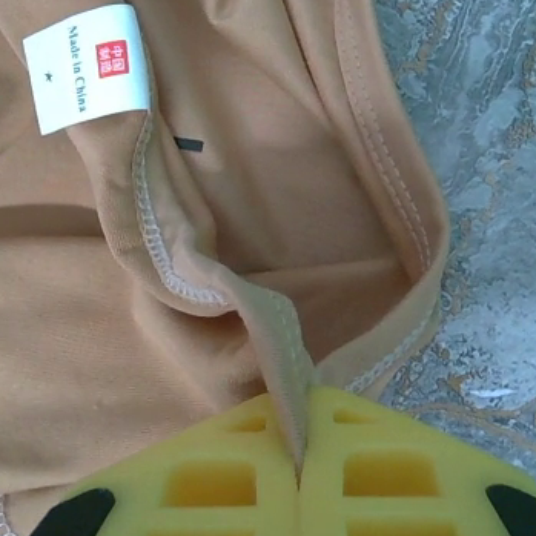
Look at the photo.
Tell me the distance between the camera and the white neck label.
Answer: 145 millimeters
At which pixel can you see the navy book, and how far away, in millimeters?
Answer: There isn't a navy book in this view.
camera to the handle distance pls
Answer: There isn't a handle in this view.
